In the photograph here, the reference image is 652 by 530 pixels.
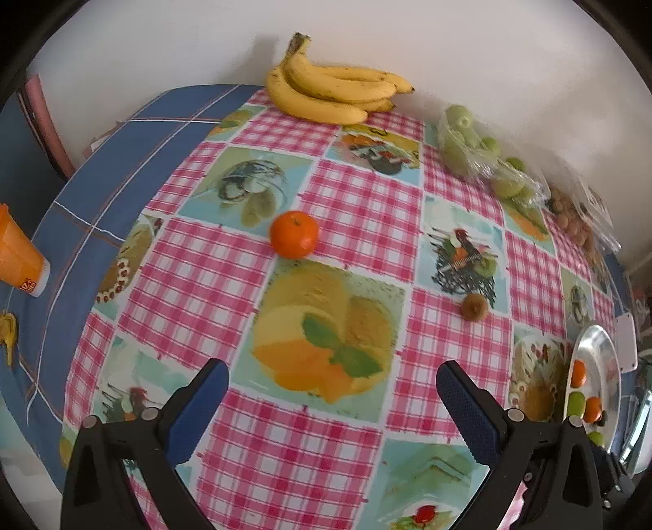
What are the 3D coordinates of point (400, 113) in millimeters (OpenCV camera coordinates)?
(120, -294, 340)

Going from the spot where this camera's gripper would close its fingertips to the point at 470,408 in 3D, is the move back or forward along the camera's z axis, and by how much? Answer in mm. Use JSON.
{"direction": "back", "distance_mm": 57}

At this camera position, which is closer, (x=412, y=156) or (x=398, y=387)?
(x=398, y=387)

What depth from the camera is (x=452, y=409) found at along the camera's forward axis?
0.285 ft

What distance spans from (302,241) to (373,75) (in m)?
0.300

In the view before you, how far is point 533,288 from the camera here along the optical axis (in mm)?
228

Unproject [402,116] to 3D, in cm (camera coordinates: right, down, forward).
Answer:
(12.1, -28.4, 33.5)

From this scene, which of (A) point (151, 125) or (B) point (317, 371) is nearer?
(B) point (317, 371)

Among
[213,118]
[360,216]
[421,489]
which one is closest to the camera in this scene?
[421,489]

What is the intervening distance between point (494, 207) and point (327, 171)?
0.219 meters

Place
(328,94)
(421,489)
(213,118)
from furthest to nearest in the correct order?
(213,118) → (328,94) → (421,489)

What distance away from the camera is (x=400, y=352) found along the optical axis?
7.31 inches

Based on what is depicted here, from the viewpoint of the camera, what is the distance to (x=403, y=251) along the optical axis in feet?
0.729

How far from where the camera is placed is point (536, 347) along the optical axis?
0.200 m

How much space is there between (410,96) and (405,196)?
22.4 centimetres

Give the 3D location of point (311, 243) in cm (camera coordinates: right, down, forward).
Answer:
(-1.4, -3.3, 18.9)

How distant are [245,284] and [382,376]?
128mm

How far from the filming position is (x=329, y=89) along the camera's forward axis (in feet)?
0.837

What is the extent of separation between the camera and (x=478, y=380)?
0.597ft

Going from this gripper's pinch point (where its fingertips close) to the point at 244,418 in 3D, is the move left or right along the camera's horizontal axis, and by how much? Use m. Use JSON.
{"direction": "left", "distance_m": 0.060}

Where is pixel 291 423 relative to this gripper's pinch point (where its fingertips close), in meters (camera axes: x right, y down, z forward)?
(-0.027, 0.061, 0.025)

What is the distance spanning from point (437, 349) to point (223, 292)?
0.180 m

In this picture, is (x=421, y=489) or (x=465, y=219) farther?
(x=465, y=219)

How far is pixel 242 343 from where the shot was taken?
6.86 inches

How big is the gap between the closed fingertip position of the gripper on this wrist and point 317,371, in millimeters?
51

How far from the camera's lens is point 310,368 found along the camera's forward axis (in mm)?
174

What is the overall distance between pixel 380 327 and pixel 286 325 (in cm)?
7.2
